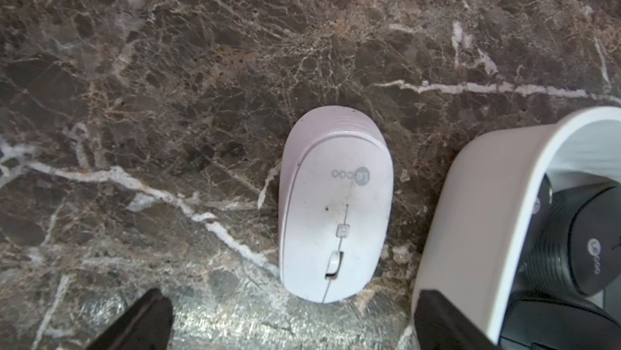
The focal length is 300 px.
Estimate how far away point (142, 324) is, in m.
0.076
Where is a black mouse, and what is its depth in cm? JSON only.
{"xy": [581, 252], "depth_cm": 17.5}
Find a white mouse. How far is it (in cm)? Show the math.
Pixel: (336, 178)
Endpoints: (330, 301), (340, 106)
Size in the image = sqrt((340 - 330)^2 + (301 - 106)^2) = 195 px
True size ≈ 9.7 cm
Depth = focal length * true size / size in the image = 300 * 9.7 / 195 = 14.9 cm
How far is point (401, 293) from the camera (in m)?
0.184
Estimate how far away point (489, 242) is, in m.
0.134
